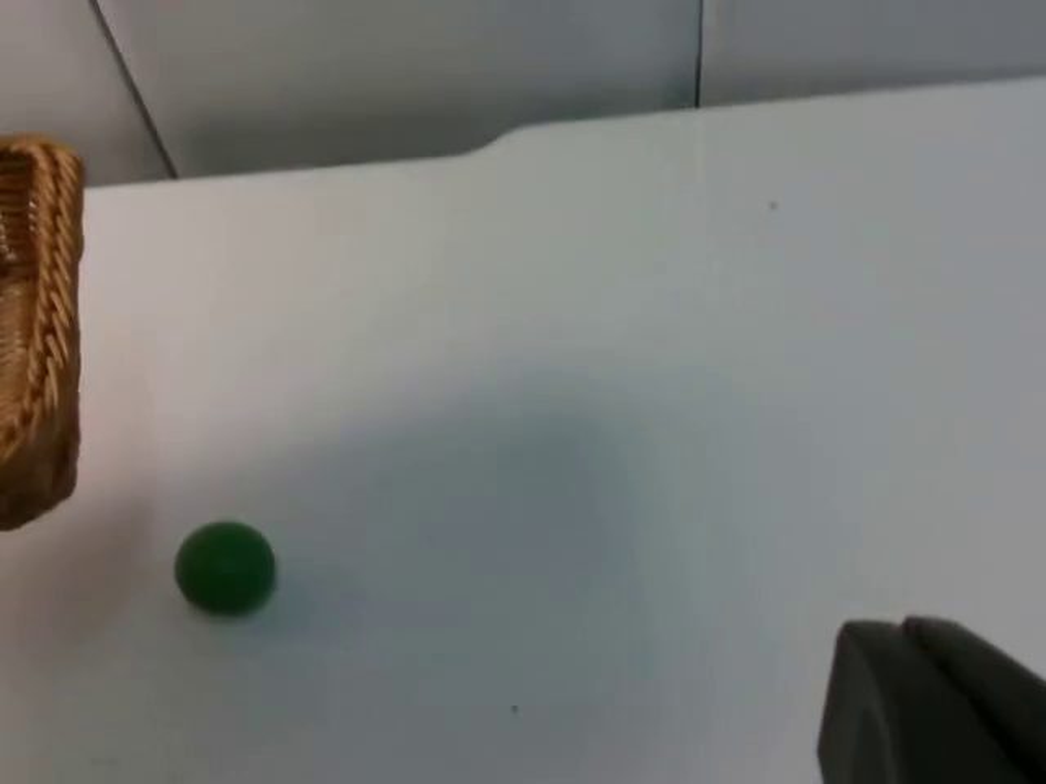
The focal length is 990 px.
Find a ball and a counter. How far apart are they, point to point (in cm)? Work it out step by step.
Ball: pixel (223, 565), depth ≈ 45.0 cm
Counter: pixel (654, 410), depth ≈ 53.0 cm
Gap in the image plane ≈ 21.7 cm
Depth gap = 53.0 - 45.0 = 8.0 cm
Total distance = √(gap in the image plane² + depth gap²) = √(21.7² + 8.0²) = 23.1 cm
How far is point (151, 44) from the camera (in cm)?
72.2
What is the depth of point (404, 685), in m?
0.44
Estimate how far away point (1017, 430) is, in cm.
49.7
